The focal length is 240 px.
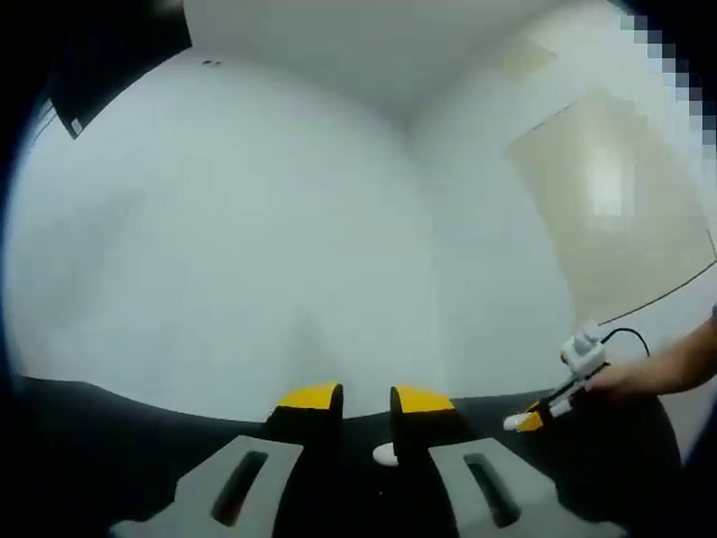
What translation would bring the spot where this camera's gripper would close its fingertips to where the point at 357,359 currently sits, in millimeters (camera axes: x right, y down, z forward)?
(-24, 192, 544)

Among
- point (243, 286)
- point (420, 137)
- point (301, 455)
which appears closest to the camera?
point (301, 455)

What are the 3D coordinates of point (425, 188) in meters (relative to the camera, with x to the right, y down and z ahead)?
(0.295, -0.445, 1.127)

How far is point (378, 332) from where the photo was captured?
73.8 cm

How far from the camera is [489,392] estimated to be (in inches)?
26.13

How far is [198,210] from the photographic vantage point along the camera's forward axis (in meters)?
0.53

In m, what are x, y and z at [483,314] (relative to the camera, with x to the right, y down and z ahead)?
(0.410, 0.134, 0.761)

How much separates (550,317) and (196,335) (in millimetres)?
959

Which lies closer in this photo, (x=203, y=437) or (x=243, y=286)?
(x=203, y=437)

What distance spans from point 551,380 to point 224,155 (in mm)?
1261

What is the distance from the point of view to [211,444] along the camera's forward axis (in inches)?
8.92

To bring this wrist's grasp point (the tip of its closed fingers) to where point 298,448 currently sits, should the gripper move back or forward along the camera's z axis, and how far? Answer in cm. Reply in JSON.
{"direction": "back", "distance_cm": 6.6}

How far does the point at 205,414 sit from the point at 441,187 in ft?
4.02

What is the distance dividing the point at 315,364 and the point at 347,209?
540 mm

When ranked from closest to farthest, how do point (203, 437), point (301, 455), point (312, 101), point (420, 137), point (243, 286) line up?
point (301, 455) → point (203, 437) → point (243, 286) → point (312, 101) → point (420, 137)

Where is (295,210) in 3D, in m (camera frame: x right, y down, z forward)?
(-0.229, -0.211, 0.712)

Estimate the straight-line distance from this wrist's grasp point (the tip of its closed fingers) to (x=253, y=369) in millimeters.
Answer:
497

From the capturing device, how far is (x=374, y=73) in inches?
41.18

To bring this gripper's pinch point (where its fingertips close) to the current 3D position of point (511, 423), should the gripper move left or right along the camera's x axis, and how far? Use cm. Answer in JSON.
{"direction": "right", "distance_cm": 24.3}

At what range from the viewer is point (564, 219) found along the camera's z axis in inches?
21.24

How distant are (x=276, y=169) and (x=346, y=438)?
2.637ft

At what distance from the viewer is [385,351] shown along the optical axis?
731 mm

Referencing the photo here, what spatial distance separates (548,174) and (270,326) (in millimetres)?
1000

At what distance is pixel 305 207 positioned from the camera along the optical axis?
2.413 ft

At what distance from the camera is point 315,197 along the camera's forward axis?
2.526 ft

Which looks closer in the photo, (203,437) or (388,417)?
(203,437)
